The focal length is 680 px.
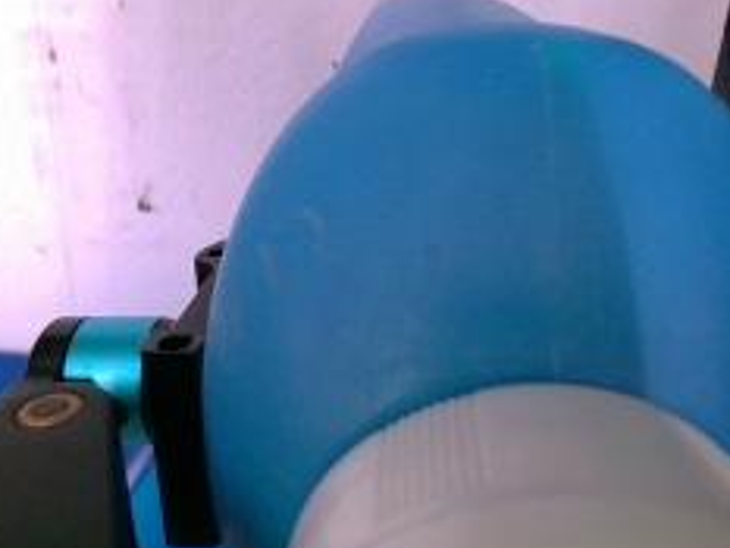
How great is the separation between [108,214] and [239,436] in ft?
0.870

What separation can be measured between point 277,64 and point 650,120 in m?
0.240

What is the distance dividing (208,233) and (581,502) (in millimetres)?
287

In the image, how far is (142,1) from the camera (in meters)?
0.288

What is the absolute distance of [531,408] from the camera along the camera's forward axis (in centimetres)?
6.6

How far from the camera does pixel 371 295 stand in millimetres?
76

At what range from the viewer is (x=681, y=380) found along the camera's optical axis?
0.073 metres

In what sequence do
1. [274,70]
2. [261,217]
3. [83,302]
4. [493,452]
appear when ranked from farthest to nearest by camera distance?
[83,302] → [274,70] → [261,217] → [493,452]

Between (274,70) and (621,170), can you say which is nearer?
(621,170)

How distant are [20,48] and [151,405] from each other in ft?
0.853

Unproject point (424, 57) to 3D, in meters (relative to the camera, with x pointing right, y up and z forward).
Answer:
(0.007, 0.026, 0.082)

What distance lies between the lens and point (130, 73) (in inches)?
11.76

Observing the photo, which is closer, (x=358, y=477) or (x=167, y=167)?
(x=358, y=477)

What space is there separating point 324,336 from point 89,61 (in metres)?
0.268

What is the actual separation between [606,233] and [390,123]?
2.8 centimetres

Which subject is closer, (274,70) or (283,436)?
(283,436)

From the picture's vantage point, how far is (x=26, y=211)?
32.3cm

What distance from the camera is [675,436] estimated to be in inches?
2.52

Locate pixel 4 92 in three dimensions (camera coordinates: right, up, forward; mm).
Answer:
(-159, 80, 303)

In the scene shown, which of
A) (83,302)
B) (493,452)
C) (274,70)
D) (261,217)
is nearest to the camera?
(493,452)

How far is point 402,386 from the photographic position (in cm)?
7.2

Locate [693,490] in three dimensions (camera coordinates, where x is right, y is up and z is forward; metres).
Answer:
(0.028, -0.018, 0.057)

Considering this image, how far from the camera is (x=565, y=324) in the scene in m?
0.072
